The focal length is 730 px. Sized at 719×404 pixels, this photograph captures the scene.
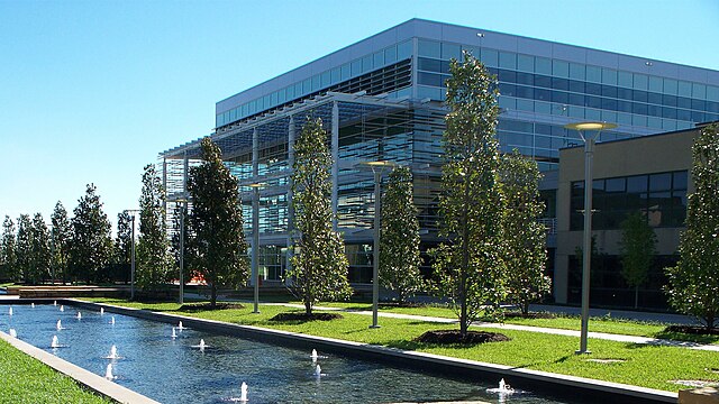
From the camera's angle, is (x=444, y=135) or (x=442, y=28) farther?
(x=442, y=28)

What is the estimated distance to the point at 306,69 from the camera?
197 feet

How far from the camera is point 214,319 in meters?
27.2

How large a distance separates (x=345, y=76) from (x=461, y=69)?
35.6 meters

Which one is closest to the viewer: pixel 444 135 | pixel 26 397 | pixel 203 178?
pixel 26 397

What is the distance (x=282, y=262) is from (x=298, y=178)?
36.1 m

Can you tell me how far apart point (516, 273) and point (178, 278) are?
2291 centimetres

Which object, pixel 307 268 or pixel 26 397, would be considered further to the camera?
pixel 307 268

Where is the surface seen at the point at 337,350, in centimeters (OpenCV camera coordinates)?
(-57, 388, 1900)

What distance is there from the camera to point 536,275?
2753 centimetres

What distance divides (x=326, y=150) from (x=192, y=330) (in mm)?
8690

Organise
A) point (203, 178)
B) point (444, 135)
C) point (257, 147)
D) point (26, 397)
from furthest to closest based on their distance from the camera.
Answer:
point (257, 147) > point (203, 178) > point (444, 135) > point (26, 397)

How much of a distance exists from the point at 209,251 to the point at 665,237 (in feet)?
71.9

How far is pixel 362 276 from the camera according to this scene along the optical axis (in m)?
53.0

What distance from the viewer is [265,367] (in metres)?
16.9

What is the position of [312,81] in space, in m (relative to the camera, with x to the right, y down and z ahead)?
(-3.78, -9.78, 59.00)

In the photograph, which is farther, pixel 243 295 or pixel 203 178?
pixel 243 295

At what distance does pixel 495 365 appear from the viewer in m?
15.1

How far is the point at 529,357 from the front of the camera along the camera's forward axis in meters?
16.2

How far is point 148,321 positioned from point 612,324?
18034mm

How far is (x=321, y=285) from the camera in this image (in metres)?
27.2

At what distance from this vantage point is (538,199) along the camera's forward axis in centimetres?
4384

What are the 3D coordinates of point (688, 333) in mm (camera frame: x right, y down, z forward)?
(9495, 3814, 21047)
